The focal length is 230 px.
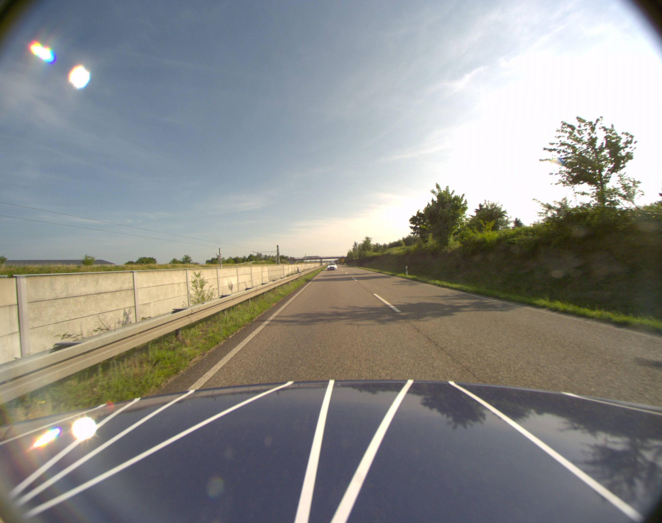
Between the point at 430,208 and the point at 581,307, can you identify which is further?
the point at 430,208

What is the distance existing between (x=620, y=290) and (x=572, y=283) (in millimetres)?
1610

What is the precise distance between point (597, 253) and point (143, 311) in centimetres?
2339

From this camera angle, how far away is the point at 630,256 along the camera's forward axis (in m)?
8.46

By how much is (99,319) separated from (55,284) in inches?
102

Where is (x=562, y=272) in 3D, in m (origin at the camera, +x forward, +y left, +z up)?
(10.09, -9.97, -0.36)

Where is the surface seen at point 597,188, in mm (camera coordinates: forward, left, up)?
(9568, -10925, 3088)

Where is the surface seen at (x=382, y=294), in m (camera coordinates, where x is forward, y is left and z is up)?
(11.28, -2.45, -1.47)

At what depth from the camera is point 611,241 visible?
370 inches

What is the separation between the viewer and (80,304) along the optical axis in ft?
35.3

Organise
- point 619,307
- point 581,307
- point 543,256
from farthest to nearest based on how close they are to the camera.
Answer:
point 543,256
point 581,307
point 619,307

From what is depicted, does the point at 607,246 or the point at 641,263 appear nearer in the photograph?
the point at 641,263

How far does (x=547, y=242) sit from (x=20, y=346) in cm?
2249

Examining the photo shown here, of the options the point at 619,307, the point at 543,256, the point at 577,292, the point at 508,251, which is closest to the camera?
the point at 619,307

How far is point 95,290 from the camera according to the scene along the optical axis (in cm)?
1151

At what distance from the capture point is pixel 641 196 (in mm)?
9347

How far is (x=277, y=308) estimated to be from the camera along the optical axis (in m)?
8.83

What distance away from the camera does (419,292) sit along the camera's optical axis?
1179 cm

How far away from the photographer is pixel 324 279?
71.2 feet

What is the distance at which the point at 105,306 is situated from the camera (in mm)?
11953

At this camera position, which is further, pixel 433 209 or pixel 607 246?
pixel 433 209

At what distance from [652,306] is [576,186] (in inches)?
258

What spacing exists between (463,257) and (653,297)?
1295cm
